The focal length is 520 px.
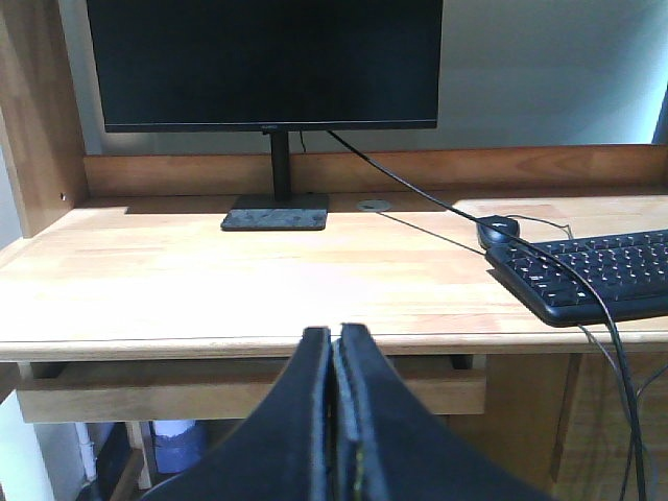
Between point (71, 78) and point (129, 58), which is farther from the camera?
point (71, 78)

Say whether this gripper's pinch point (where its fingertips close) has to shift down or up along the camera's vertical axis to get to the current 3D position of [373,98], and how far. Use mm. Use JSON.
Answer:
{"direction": "up", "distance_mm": 245}

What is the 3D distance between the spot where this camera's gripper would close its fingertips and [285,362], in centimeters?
48.9

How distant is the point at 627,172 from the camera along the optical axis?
1.036 metres

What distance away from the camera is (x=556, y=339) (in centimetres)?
55.3

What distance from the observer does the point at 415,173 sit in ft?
3.385

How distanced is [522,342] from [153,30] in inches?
26.47

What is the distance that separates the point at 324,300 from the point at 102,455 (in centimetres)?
87.4

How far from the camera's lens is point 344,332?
0.368 ft

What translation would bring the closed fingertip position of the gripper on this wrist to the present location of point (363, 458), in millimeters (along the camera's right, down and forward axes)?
(3, 0, -51)

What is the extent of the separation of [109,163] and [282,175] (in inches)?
13.81

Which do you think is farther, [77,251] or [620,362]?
[77,251]

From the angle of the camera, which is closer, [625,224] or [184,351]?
[184,351]

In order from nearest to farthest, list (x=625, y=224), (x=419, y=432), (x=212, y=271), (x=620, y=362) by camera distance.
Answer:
(x=419, y=432)
(x=620, y=362)
(x=212, y=271)
(x=625, y=224)

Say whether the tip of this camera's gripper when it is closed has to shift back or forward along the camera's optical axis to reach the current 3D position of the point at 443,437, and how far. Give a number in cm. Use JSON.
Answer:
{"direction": "back", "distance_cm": 4.6}

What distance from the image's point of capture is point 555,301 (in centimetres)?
57.0

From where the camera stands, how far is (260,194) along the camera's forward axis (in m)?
1.011

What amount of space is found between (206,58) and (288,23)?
5.44 inches

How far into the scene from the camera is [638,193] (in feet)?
3.258

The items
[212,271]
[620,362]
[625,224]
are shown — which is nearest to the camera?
[620,362]

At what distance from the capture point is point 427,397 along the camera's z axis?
0.589 metres

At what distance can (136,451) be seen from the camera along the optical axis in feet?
4.051

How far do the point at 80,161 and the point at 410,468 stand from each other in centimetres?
107.6

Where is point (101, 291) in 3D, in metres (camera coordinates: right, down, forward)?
(-0.296, 0.072, 0.654)

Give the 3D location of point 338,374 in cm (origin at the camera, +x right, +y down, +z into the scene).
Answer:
(0.0, 2.7, 10.0)

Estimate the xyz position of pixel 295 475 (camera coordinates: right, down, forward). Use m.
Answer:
(-0.005, 0.029, 0.063)

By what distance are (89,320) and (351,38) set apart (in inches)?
21.11
